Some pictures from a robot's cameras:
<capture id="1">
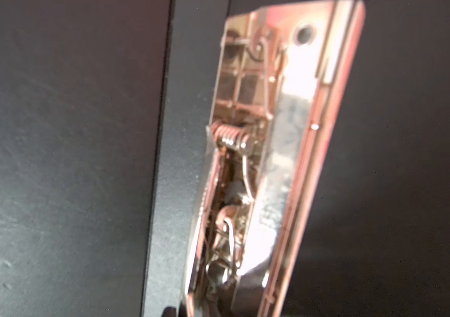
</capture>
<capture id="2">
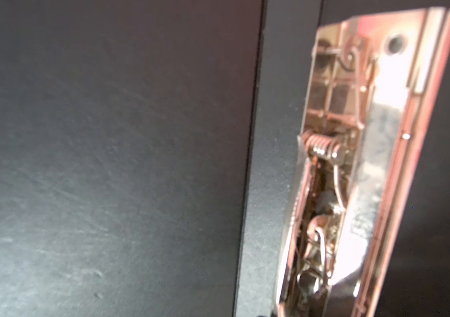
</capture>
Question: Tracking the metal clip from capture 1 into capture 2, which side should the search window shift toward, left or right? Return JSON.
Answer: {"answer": "right"}

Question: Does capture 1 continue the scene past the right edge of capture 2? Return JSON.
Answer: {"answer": "yes"}

